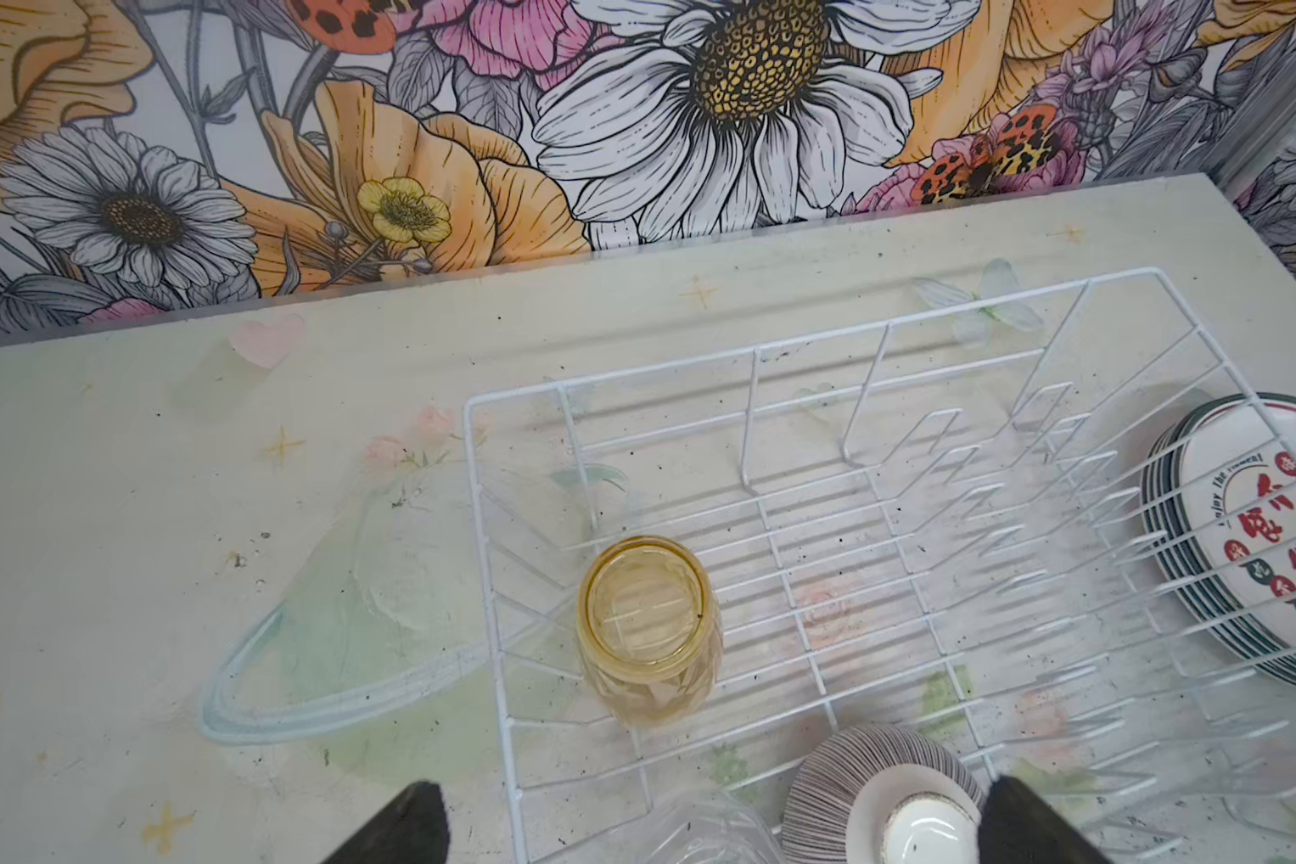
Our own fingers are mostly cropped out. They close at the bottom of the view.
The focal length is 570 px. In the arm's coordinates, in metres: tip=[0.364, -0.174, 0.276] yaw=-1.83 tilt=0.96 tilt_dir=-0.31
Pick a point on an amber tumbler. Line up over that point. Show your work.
Amber tumbler: at (646, 621)
Spot straight below the gripper: (685, 820)
Gap right in the image ~ -0.019 m
Gap up in the image ~ 0.074 m
Image right, in the arm's axes = (cos(yaw), sin(yaw)) = (cos(-1.83), sin(-1.83)) = (-0.256, -0.967)
Image up, in the arm's axes = (-sin(yaw), cos(yaw)) = (0.967, -0.256)
Move = gap right * image right + gap up * image up = -0.019 * (-0.256, -0.967) + 0.074 * (0.967, -0.256) = (0.076, -0.001) m
Goal = tip + move = (0.364, -0.174) + (0.076, -0.001) = (0.440, -0.175) m
Distance to move = sqrt(0.076**2 + (-0.001)**2) = 0.076 m
Lined up to begin with (within 0.02 m)? 0.076 >= 0.02, so no
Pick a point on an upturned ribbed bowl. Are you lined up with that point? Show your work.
Upturned ribbed bowl: at (888, 850)
Spot straight below the gripper: (685, 820)
Gap right in the image ~ 0.091 m
Gap up in the image ~ -0.012 m
Image right, in the arm's axes = (cos(yaw), sin(yaw)) = (cos(-1.83), sin(-1.83)) = (-0.256, -0.967)
Image up, in the arm's axes = (-sin(yaw), cos(yaw)) = (0.967, -0.256)
Move = gap right * image right + gap up * image up = 0.091 * (-0.256, -0.967) + (-0.012) * (0.967, -0.256) = (-0.035, -0.085) m
Goal = tip + move = (0.364, -0.174) + (-0.035, -0.085) = (0.329, -0.259) m
Distance to move = sqrt((-0.035)**2 + (-0.085)**2) = 0.092 m
Lined up (within 0.02 m)? 0.092 >= 0.02, so no
